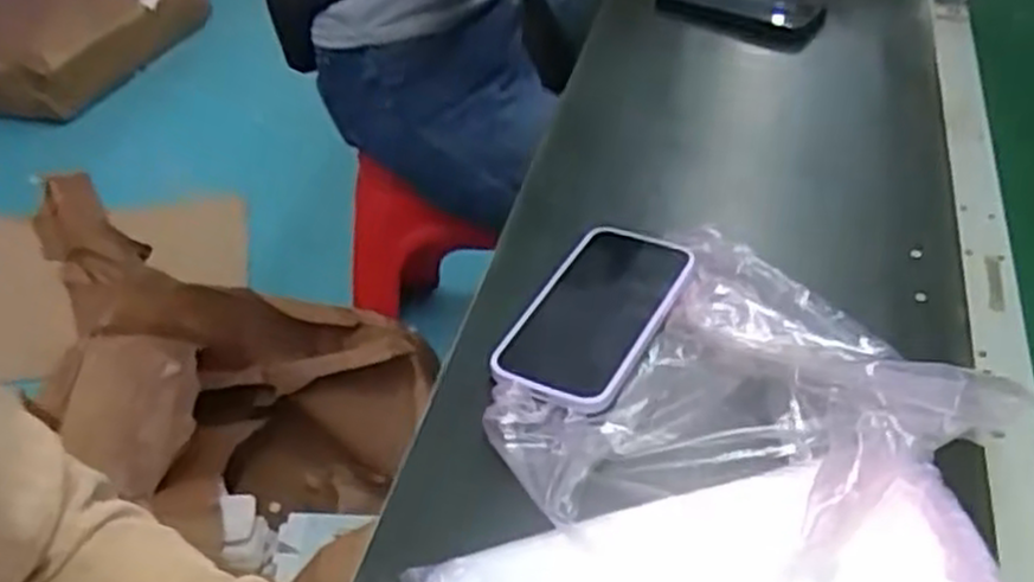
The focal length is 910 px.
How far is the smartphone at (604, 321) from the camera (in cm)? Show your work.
Edge pixels: (649, 237), (538, 396)
Real size across the view ≈ 11.8 cm
Size in the image = √((649 - 538)² + (396 - 237)²) = 194 px
Depth = focal length · real size / size in the image = 910 · 11.8 / 194 = 55.4 cm
